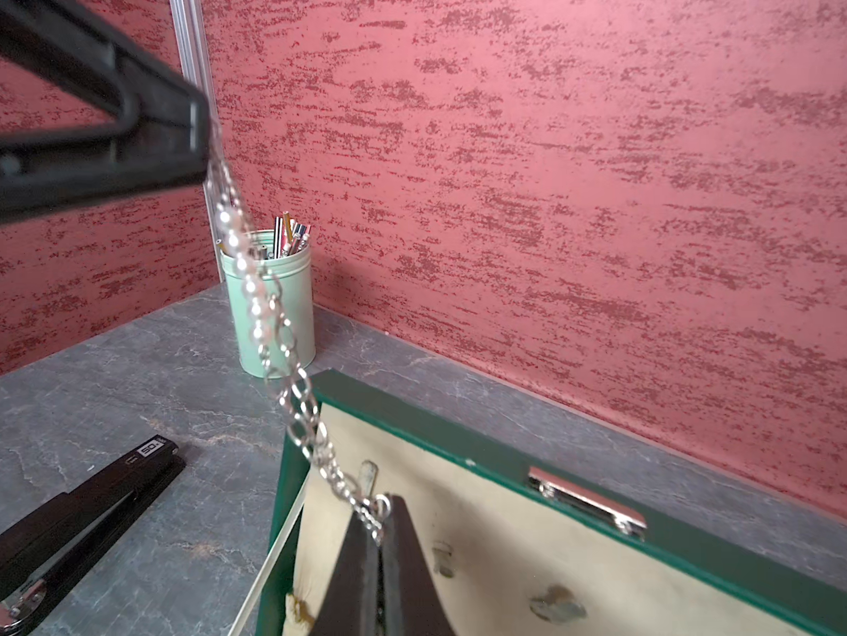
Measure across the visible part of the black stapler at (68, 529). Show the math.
True size ≈ 6.0 cm
Endpoints: (43, 504), (98, 559)
Size in pixels = √((98 - 43)² + (559 - 504)²) = 78 px
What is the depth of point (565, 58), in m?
0.344
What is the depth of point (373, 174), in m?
0.510
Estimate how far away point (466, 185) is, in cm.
44.4
